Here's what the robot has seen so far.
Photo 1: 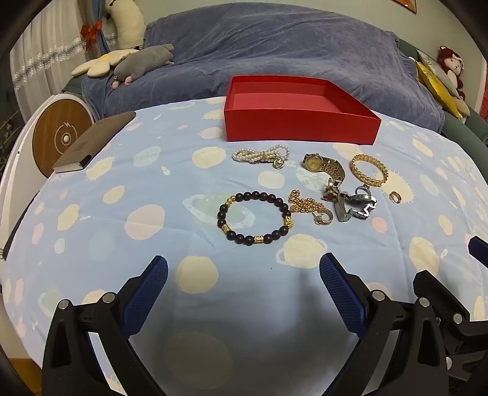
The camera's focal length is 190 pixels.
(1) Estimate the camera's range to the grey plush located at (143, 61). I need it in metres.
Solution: 0.748 m
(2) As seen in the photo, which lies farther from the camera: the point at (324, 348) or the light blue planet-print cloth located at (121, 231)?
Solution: the light blue planet-print cloth located at (121, 231)
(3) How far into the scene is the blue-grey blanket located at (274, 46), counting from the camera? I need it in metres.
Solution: 0.837 m
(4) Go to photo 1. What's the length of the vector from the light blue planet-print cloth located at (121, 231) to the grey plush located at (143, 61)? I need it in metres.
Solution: 1.148 m
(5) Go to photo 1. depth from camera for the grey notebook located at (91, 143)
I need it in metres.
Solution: 0.285 m
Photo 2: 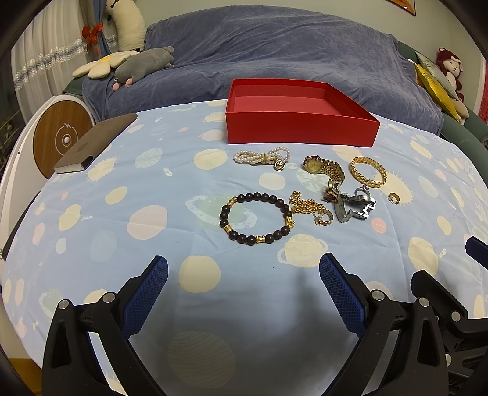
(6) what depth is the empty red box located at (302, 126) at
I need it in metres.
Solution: 0.240 m
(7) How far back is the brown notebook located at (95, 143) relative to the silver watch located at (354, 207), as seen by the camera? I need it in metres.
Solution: 0.111 m
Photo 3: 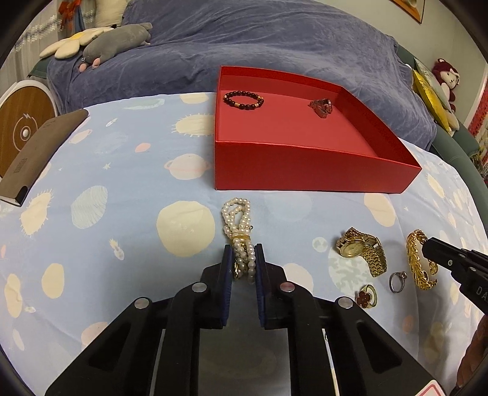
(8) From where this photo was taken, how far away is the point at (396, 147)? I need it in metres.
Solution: 0.192 m
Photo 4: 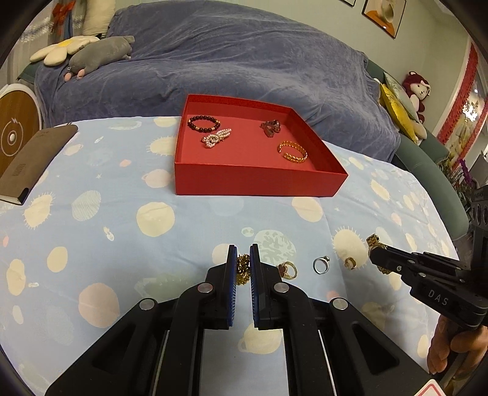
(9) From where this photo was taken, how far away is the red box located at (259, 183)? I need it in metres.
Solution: 0.231 m
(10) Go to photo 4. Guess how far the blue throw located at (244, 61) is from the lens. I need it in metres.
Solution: 0.855 m
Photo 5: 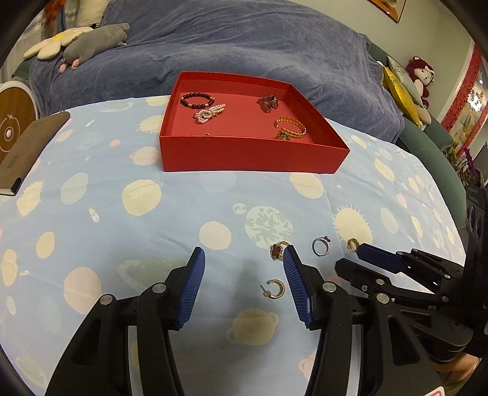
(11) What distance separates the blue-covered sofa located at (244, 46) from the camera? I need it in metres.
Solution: 0.759 m
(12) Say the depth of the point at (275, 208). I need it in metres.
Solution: 0.205 m
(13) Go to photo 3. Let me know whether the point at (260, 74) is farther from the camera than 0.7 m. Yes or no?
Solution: no
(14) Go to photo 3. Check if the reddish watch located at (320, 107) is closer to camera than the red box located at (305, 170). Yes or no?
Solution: no
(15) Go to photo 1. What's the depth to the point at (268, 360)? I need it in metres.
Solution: 0.095 m
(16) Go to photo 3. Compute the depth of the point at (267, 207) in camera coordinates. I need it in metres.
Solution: 0.155 m
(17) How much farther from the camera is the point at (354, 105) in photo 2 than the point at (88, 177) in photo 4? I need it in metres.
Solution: 0.083 m
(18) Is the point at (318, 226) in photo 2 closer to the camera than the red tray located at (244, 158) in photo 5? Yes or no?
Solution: yes
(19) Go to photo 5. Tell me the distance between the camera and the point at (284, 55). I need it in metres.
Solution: 0.788 m
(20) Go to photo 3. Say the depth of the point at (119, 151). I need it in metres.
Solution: 0.175 m
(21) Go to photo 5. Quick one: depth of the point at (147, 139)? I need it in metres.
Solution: 0.228 m
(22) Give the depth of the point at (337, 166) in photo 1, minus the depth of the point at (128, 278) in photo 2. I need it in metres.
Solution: 0.072 m
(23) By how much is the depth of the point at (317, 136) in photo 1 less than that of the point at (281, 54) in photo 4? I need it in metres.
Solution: 0.632 m
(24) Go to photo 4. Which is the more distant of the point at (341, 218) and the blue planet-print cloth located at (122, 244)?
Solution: the point at (341, 218)
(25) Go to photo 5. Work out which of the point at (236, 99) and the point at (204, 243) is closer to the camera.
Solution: the point at (204, 243)
